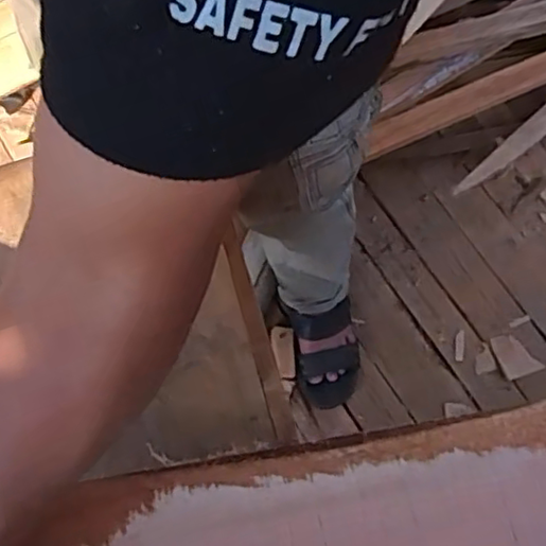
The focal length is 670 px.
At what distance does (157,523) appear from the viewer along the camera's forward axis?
17.04 inches

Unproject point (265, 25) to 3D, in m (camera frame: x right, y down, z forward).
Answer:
(-0.002, -0.060, 0.164)

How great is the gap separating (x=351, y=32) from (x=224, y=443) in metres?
0.40

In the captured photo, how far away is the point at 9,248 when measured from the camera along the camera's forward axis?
57.5 centimetres

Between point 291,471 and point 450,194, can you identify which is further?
point 450,194

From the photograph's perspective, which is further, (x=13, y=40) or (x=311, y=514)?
(x=13, y=40)

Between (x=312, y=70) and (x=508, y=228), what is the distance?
1164mm

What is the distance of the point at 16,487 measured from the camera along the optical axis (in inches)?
10.83

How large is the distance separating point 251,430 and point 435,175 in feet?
2.90

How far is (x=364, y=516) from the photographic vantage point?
49.9 cm

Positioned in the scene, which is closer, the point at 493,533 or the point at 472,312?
the point at 493,533

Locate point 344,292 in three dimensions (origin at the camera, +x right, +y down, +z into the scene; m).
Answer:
(0.122, 0.034, 1.172)

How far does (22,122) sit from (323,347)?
710 mm

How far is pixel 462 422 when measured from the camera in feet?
1.89

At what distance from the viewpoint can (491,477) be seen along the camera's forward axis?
56.5cm

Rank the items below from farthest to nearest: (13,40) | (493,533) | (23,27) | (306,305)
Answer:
1. (13,40)
2. (306,305)
3. (23,27)
4. (493,533)

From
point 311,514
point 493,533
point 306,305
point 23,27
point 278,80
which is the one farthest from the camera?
point 306,305

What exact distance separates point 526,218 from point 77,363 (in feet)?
3.81

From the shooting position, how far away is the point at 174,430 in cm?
50.7

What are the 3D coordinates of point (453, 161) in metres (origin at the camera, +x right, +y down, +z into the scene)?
(0.337, -0.209, 1.294)

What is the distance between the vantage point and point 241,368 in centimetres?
53.3

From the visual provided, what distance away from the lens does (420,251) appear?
1.25m

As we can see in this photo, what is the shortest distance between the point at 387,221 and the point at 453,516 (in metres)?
0.79
